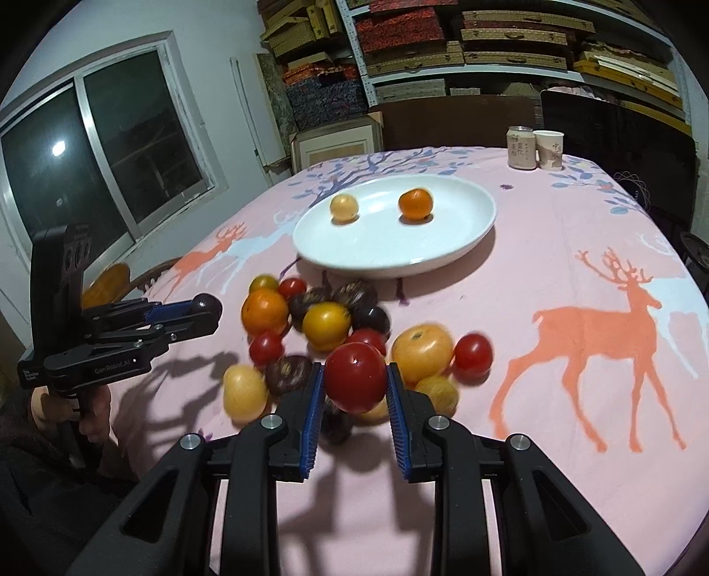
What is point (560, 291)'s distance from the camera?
0.203m

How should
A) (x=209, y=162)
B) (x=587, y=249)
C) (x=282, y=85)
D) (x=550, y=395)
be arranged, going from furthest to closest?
(x=282, y=85) > (x=209, y=162) > (x=587, y=249) > (x=550, y=395)

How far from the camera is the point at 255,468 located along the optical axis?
0.054 m

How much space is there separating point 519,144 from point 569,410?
20.62 inches

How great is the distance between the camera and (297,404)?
85mm

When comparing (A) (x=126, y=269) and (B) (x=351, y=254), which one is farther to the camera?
(A) (x=126, y=269)

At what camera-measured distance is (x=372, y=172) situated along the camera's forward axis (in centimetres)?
59.6

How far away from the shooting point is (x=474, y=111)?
102.6 centimetres

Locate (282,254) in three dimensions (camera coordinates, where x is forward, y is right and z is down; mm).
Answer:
(379, -108, -69)

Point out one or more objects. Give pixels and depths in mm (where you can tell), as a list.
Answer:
- wooden chair (115, 284)
- plum (208, 306): 196 mm
- red tomato (355, 377): 109 mm
- yellow tomato (327, 326): 207 mm

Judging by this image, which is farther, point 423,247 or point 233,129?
point 233,129

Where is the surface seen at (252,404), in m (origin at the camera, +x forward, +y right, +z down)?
(0.170, -0.072, 0.071)

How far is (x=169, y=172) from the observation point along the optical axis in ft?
3.699

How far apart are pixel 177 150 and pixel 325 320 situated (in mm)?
1605

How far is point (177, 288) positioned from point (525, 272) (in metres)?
0.487

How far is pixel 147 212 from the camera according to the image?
3.483 ft

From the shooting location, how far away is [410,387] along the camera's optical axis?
17.6cm

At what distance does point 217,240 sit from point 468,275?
1.503 ft
